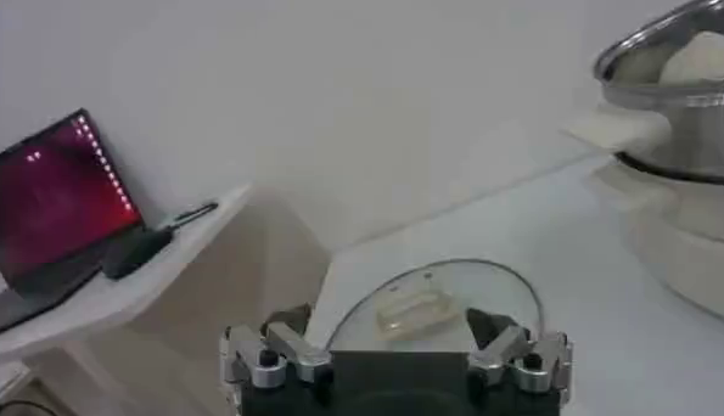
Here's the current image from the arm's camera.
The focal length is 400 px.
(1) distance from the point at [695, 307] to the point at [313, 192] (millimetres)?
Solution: Estimated: 606 millimeters.
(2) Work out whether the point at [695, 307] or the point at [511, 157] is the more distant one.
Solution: The point at [511, 157].
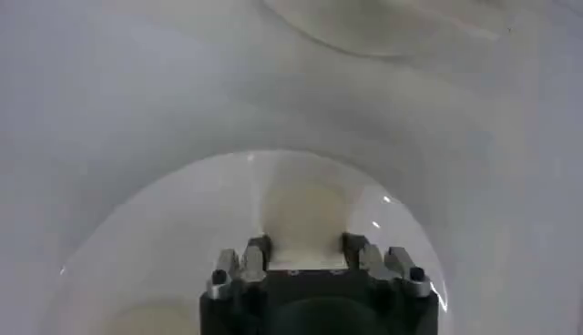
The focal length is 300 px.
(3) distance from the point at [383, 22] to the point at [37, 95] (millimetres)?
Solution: Estimated: 281 millimeters.
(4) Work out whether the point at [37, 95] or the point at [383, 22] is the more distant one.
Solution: The point at [383, 22].
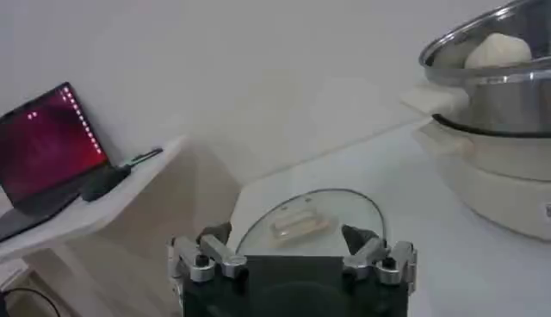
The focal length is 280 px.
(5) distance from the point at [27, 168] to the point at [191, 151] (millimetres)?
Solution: Estimated: 515 millimeters.
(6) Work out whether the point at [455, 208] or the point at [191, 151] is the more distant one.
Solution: The point at [191, 151].
